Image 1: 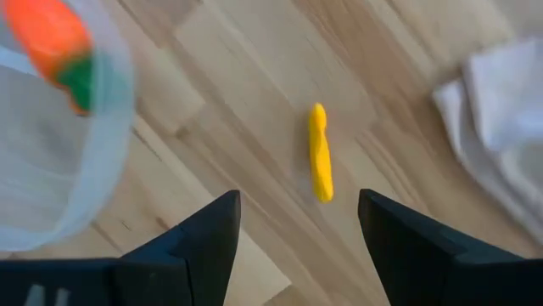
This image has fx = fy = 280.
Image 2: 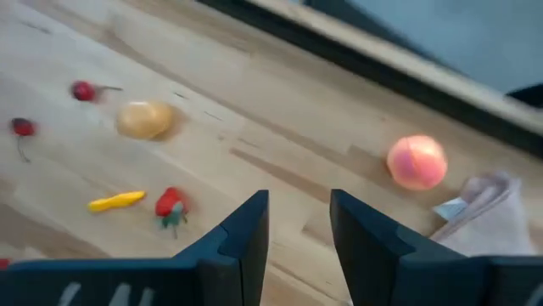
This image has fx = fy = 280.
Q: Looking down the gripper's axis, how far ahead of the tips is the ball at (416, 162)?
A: 14.0 cm
